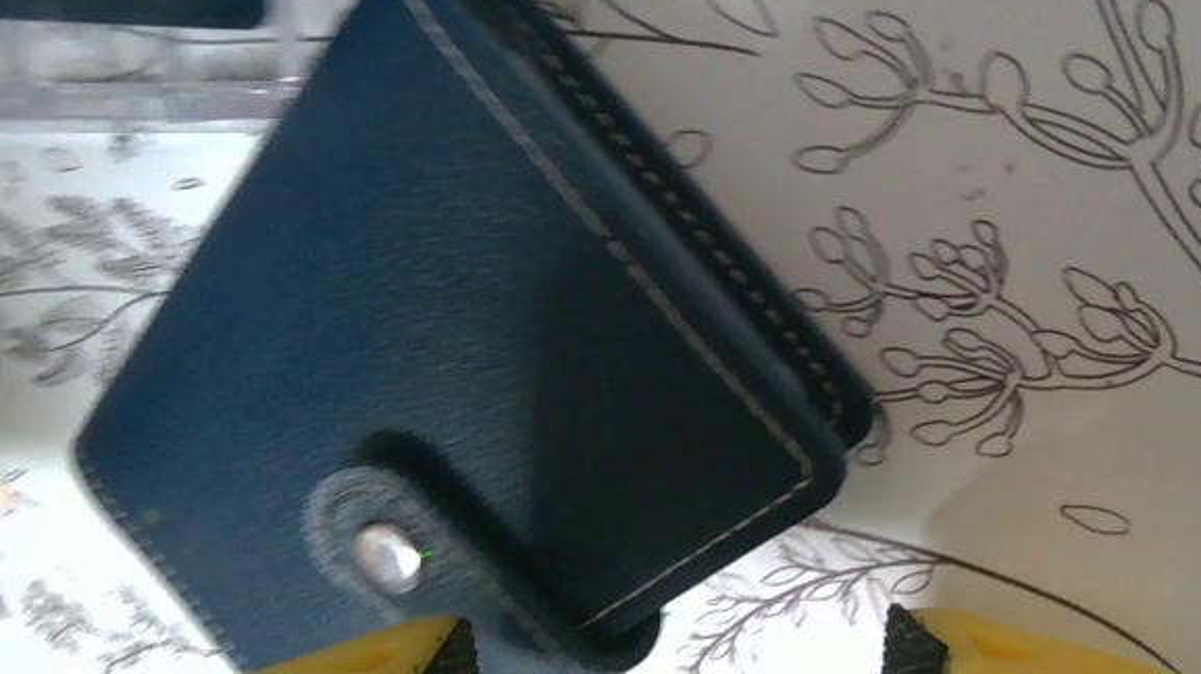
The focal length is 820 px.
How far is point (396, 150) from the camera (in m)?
0.088
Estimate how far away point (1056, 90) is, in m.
0.079
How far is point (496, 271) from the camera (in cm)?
8.8
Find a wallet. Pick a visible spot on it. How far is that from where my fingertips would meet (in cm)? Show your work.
Where the fingertips would meet: pixel (682, 650), depth ~ 9.3 cm
Wallet: pixel (469, 367), depth ~ 9.2 cm
Forward = object depth - fingertip depth = 9.2 - 9.3 = -0.1 cm
Right of the fingertips ~ -2.4 cm
Down from the fingertips ~ -3.3 cm
Straight-line distance = sqrt(forward**2 + right**2 + down**2) = sqrt((-0.1)**2 + (-2.4)**2 + (-3.3)**2) = 4.1 cm
